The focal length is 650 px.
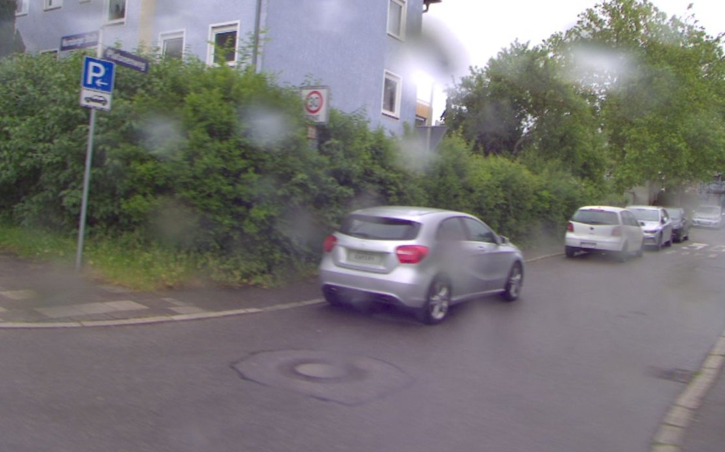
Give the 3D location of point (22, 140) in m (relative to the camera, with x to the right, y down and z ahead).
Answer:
(-5.11, -1.24, 9.85)

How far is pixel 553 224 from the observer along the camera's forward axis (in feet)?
71.7

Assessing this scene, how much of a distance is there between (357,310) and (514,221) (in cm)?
1047

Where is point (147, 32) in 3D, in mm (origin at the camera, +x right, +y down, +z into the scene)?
(-6584, -5737, 19945)

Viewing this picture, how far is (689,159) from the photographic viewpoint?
42452 millimetres

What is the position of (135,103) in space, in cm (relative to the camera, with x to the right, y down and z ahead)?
(-317, -166, 908)

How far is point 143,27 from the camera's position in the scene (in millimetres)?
19830

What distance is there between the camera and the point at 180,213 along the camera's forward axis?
9.48 metres

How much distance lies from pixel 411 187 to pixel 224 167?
15.5 feet

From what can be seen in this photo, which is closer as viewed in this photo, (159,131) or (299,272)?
(159,131)

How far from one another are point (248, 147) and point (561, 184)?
582 inches

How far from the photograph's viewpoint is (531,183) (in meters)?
18.5

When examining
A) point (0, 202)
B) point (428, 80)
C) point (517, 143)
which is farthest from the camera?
point (517, 143)

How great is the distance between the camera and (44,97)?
1090cm

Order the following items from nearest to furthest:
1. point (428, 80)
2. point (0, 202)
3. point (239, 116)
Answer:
point (239, 116) < point (0, 202) < point (428, 80)

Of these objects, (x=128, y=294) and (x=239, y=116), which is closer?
(x=128, y=294)

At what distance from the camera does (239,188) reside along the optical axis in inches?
373

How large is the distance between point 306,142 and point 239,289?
248 centimetres

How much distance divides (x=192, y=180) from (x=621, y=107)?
41904mm

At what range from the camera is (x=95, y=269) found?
8.98 meters

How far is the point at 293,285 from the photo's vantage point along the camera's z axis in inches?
412

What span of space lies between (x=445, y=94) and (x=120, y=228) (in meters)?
18.6
